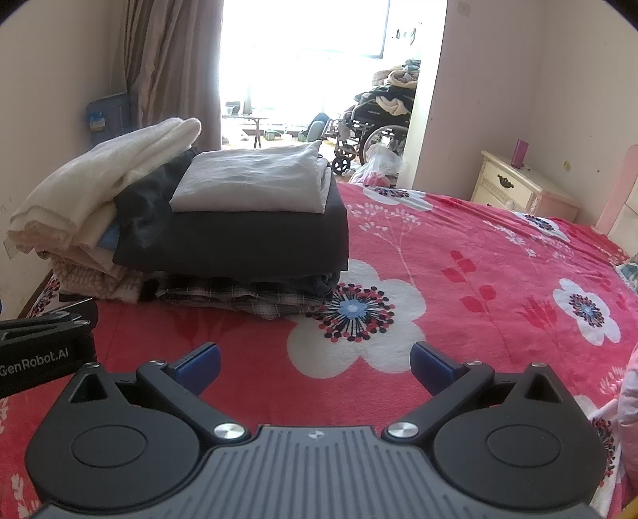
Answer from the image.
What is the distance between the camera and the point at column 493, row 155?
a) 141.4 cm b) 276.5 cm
a
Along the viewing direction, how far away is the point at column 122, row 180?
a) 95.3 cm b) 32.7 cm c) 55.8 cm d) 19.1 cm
b
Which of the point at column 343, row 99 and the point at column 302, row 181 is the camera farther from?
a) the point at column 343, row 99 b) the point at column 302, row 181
a
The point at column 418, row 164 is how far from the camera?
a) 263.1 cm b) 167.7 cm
b
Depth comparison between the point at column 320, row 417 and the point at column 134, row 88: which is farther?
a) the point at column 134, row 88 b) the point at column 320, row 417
a
